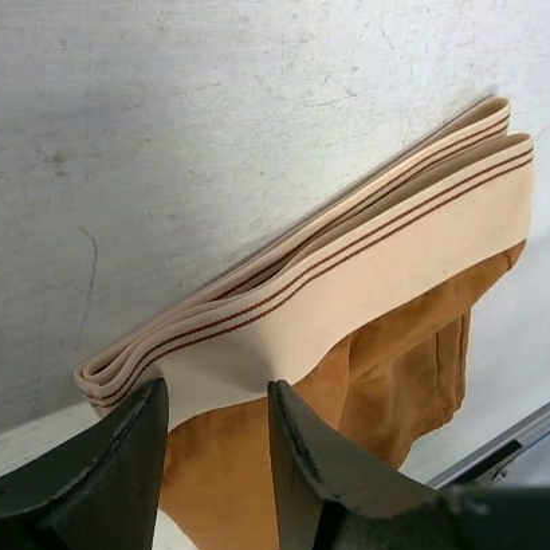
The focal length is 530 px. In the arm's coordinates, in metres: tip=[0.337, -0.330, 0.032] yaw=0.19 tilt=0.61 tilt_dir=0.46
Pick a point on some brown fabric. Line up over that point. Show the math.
Brown fabric: at (389, 385)
Where the gripper would land: (205, 373)
Error right in the picture ~ 0.091 m
Error up in the picture ~ -0.061 m
Picture right, in the arm's axes = (cos(yaw), sin(yaw)) = (cos(0.19), sin(0.19)) = (0.982, 0.189)
Picture up, in the arm's axes = (-sin(yaw), cos(yaw)) = (-0.189, 0.982)
Move = error right * picture right + error up * picture up = 0.091 * (0.982, 0.189) + (-0.061) * (-0.189, 0.982) = (0.101, -0.043) m
New position = tip + move = (0.337, -0.330) + (0.101, -0.043) = (0.438, -0.373) m
Length of the move = sqrt(0.101**2 + (-0.043)**2) = 0.110 m
Lined up to begin with (within 0.02 m)? 0.110 >= 0.02, so no
